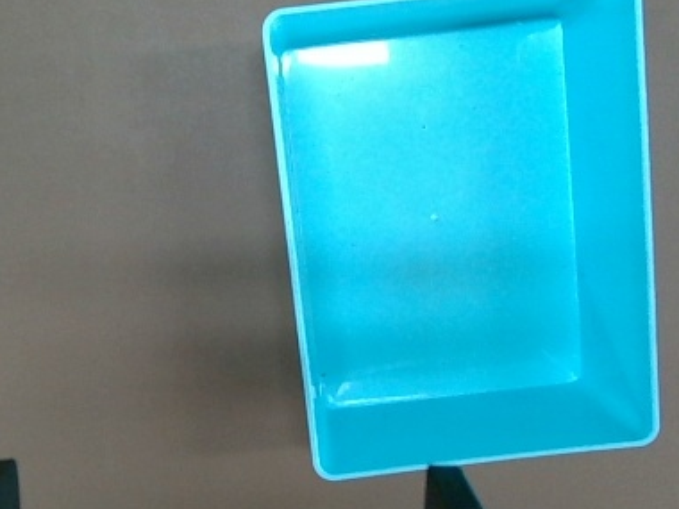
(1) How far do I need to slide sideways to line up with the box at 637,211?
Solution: 258 mm right
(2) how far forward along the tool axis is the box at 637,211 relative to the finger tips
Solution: 303 mm
